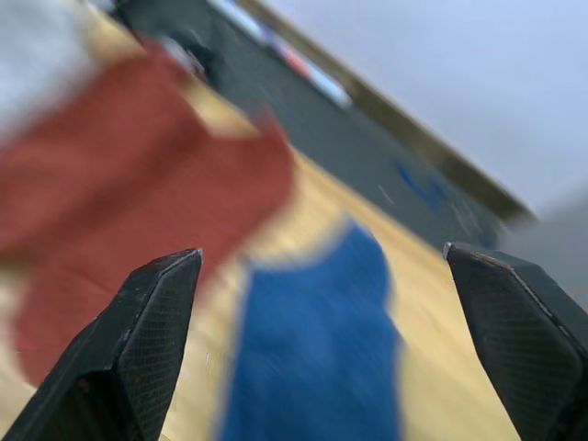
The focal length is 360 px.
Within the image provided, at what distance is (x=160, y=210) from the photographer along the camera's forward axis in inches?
8.54

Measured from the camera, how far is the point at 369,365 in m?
0.208

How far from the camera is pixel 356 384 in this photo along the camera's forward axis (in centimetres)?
20.2

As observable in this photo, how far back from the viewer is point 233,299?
0.207 m

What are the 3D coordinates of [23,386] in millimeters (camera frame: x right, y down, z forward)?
(-125, 77, 169)

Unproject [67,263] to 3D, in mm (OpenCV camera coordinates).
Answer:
(-118, 22, 190)

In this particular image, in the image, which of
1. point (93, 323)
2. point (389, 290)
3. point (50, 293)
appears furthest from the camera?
point (389, 290)

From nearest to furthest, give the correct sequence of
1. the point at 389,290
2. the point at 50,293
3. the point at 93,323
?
the point at 93,323, the point at 50,293, the point at 389,290

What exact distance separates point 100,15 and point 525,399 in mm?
333

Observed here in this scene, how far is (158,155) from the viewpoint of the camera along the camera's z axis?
0.226m

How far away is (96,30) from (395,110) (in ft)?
2.913

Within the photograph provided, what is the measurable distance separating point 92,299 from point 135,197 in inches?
2.45

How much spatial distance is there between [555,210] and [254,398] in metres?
0.969

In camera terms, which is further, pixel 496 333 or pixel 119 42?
pixel 119 42

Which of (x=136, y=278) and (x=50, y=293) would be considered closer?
(x=136, y=278)

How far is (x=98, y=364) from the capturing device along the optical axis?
0.057m

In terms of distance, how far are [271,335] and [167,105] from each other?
16.2 cm

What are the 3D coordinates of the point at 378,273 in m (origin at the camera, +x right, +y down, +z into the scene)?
(0.057, 0.033, 0.235)

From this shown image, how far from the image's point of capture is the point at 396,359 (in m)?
0.214

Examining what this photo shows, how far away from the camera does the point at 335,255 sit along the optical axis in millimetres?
232

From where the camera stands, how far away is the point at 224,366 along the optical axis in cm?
19.0

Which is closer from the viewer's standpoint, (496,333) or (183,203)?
(496,333)

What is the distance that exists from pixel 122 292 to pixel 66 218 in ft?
0.513
